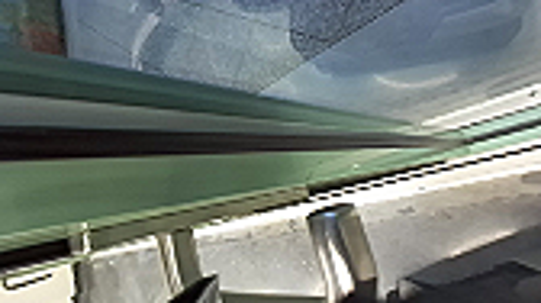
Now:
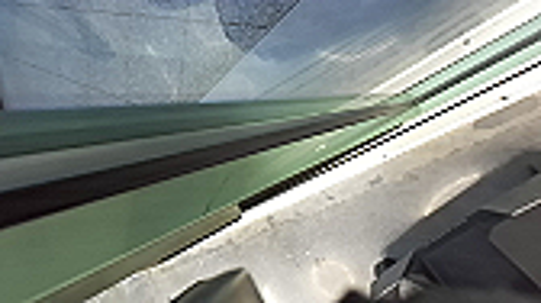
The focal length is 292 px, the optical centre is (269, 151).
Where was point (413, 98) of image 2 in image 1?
[466, 137]
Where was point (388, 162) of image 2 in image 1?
[423, 195]
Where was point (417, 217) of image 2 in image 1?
[441, 256]
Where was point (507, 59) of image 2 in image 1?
out of view
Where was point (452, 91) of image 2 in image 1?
[506, 139]
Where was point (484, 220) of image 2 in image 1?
[513, 272]
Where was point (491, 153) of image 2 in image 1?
[534, 209]
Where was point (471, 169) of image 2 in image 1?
[510, 221]
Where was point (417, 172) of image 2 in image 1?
[451, 211]
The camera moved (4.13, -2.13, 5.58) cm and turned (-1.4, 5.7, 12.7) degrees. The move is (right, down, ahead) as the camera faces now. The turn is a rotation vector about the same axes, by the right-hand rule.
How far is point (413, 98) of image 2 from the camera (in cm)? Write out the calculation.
In image 1: (466, 137)
Lens distortion: small
Without the rotation = (466, 137) rotated by (1.4, -5.7, -12.7) degrees = (419, 93)
Disparity in x = 419 − 413 = 6 px, too small to triangulate
Depth ≈ 70.8 cm
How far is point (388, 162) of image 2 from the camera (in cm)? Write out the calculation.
In image 1: (423, 195)
Lens distortion: small
Without the rotation = (423, 195) rotated by (1.4, -5.7, -12.7) degrees = (392, 156)
Disparity in y = 156 − 162 = -6 px, too small to triangulate
Depth ≈ 104.8 cm
